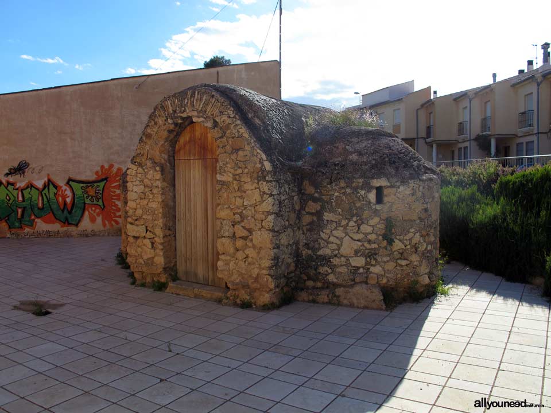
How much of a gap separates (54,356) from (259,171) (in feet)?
11.7

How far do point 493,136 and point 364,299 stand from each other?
22.4 meters

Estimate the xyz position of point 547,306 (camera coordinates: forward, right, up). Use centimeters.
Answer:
(657, 419, -153)

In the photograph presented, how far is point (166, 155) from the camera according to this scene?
762cm

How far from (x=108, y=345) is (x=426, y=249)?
4846 millimetres

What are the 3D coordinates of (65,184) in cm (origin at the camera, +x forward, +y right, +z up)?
(1379, -680, 71)

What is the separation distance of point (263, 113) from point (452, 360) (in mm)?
4530

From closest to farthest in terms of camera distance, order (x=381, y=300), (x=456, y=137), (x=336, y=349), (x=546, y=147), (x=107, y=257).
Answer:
(x=336, y=349) < (x=381, y=300) < (x=107, y=257) < (x=546, y=147) < (x=456, y=137)

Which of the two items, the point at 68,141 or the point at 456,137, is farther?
the point at 456,137

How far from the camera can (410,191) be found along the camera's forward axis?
6652 millimetres

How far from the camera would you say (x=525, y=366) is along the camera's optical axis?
15.1 ft

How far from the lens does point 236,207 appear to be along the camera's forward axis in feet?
21.9

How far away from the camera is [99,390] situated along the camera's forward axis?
420cm

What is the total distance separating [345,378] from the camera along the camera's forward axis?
173 inches

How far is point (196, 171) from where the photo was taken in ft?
24.7

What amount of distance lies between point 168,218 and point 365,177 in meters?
3.56

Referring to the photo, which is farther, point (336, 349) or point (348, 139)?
point (348, 139)

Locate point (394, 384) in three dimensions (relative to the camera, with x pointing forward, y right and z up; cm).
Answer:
(426, 118, -178)

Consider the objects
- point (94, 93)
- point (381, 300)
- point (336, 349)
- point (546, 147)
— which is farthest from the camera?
point (546, 147)

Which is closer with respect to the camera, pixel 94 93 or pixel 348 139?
pixel 348 139

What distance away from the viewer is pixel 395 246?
262 inches

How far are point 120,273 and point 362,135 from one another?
18.8 feet

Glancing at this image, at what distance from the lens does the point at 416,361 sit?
188 inches
